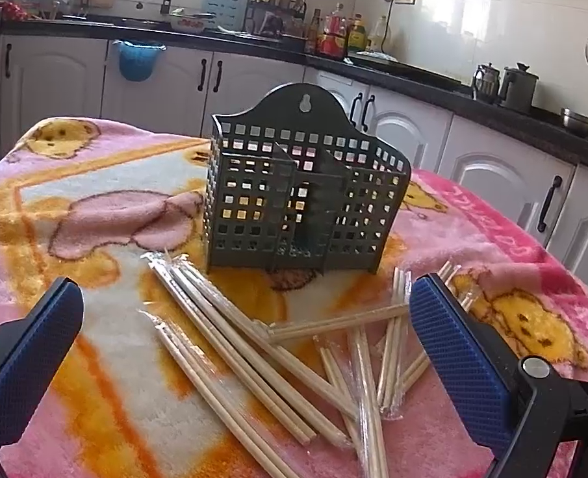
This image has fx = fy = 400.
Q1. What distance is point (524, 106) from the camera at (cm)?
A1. Maybe 119.1 cm.

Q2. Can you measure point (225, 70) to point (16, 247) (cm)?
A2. Looks like 133.8 cm.

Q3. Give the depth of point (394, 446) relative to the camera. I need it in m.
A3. The depth is 0.214 m.

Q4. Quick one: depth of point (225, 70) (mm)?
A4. The camera is 1446 mm from point (225, 70).

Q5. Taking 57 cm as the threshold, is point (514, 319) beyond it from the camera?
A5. no

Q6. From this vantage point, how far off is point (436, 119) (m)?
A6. Point (436, 119) sits about 1.030 m away.

